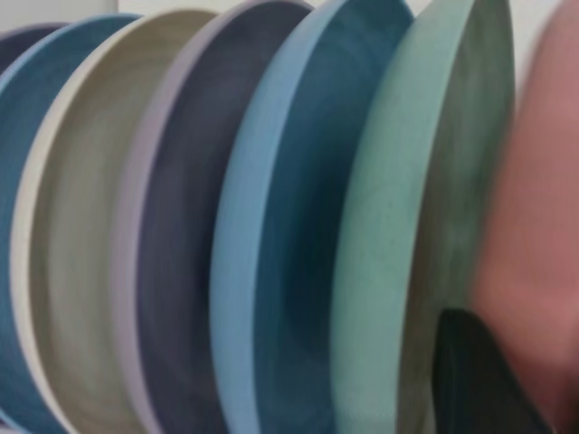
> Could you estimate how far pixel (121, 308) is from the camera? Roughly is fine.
It's roughly 0.17 meters from the lens.
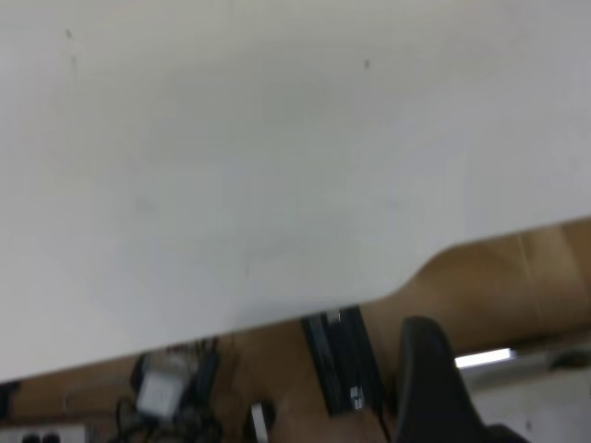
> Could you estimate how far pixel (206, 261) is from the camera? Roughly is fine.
It's roughly 0.40 meters from the lens.
